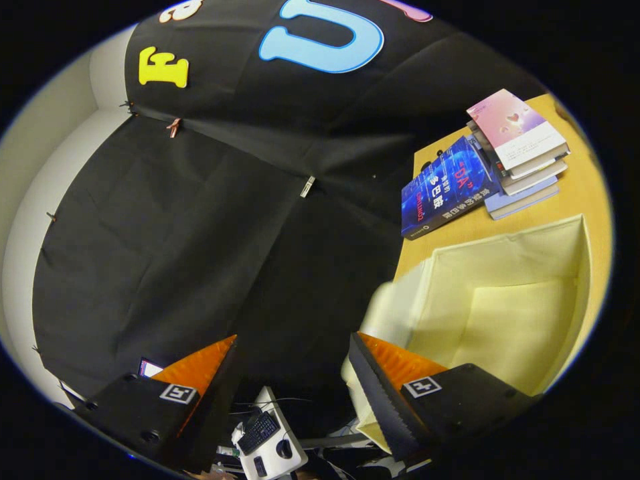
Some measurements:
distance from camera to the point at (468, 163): 336 mm
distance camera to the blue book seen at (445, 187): 399 mm
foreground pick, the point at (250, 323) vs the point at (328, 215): the point at (250, 323)
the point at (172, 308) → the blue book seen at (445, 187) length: 1039 mm
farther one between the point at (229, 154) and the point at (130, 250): the point at (229, 154)
